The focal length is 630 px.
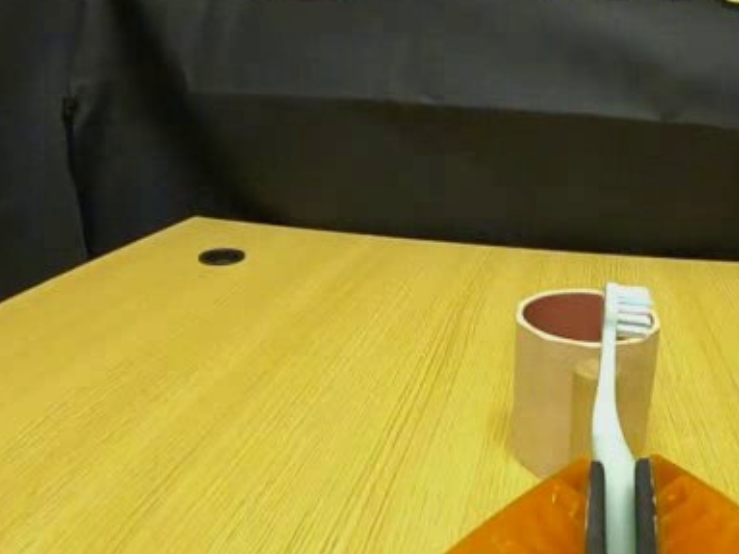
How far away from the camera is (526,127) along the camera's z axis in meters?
0.652

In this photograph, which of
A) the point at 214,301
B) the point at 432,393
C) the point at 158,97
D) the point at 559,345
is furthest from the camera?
the point at 158,97

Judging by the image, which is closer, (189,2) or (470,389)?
(470,389)

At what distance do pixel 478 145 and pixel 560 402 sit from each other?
0.464 metres

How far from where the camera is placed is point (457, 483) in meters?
0.311

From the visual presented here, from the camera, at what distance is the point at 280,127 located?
2.466 ft

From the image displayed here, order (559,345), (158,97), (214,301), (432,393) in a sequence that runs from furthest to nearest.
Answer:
(158,97)
(214,301)
(432,393)
(559,345)

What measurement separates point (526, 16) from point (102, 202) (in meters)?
0.665

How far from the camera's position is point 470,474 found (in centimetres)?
32.0

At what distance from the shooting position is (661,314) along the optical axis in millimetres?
503

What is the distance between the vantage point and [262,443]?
0.354 metres

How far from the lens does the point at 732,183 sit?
59.5 centimetres

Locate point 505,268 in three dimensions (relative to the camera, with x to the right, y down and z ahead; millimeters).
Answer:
(145, -10, 648)

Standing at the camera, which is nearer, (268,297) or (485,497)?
(485,497)

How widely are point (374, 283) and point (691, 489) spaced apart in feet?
1.646

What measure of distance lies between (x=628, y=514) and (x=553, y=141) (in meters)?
0.598

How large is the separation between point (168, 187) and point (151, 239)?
130 mm

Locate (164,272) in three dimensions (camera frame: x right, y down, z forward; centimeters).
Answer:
(-22.4, -0.1, 63.7)

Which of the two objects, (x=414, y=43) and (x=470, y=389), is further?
(x=414, y=43)

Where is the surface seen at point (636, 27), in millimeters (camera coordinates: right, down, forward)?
(278, -317, 581)

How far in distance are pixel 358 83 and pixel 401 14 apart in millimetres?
105

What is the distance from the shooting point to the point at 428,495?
0.997 feet

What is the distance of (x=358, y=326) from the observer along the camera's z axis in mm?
515
